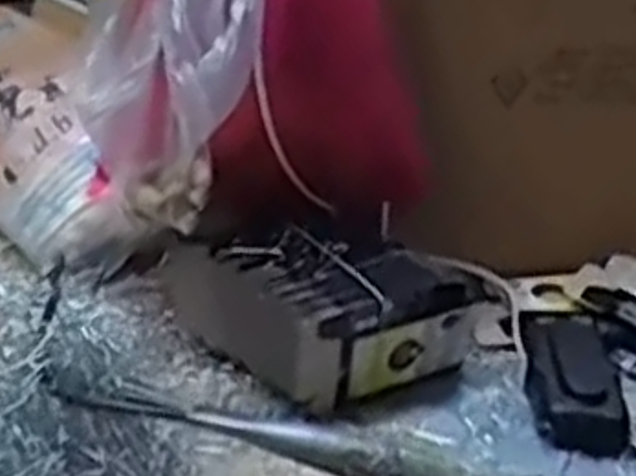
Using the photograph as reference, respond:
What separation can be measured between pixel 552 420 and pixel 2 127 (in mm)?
444

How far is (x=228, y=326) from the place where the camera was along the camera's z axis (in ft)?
2.355

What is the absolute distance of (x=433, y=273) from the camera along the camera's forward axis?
30.81 inches

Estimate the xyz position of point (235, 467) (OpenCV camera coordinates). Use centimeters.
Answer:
(-4.5, 12.2, 64.0)

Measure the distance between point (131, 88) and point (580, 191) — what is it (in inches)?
13.44

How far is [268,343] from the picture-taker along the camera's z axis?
2.329 feet

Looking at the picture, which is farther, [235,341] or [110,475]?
[235,341]

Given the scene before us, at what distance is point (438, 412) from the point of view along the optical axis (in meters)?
0.701

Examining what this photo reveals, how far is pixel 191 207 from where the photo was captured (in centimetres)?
70.8

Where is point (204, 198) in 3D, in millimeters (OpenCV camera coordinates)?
(-68, -24, 707)

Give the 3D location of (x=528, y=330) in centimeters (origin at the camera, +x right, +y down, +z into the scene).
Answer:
(13.4, 5.8, 78.0)

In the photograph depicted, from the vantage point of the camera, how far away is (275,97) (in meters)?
0.691

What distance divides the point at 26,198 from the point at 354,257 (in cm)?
25.3

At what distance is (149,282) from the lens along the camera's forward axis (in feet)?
2.711

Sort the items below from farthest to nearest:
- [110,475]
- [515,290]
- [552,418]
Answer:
[515,290]
[552,418]
[110,475]

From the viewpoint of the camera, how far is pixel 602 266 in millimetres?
836

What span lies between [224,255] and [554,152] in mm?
263

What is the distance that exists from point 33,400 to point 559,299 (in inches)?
15.41

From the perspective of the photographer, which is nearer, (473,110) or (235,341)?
(235,341)

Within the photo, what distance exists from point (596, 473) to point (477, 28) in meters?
0.296

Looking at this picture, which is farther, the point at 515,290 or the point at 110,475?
the point at 515,290

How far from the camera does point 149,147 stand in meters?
0.712

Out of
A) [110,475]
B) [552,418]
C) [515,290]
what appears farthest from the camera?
[515,290]
